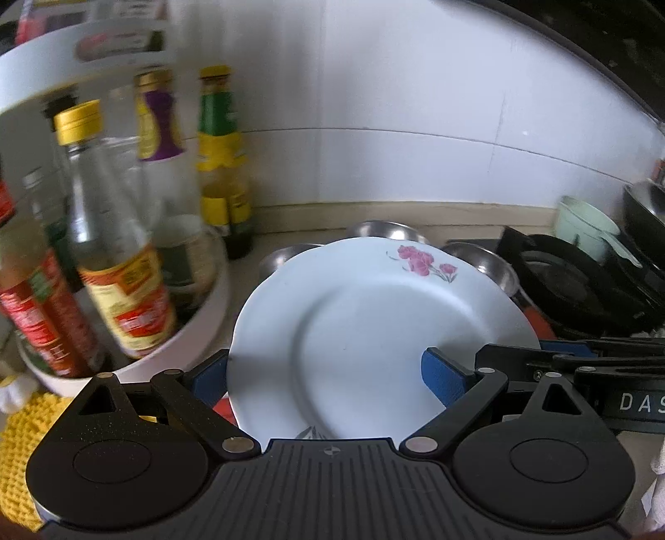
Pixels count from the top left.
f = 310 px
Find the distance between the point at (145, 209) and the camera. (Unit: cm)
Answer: 20.4 centimeters.
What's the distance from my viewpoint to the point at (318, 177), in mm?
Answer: 441 millimeters.
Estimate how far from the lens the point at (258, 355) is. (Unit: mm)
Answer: 144 millimeters.
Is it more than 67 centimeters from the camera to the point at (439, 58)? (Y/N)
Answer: N.
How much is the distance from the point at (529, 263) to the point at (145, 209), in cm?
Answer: 49.8 centimeters.
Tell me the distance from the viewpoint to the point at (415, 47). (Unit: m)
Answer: 0.327 meters.
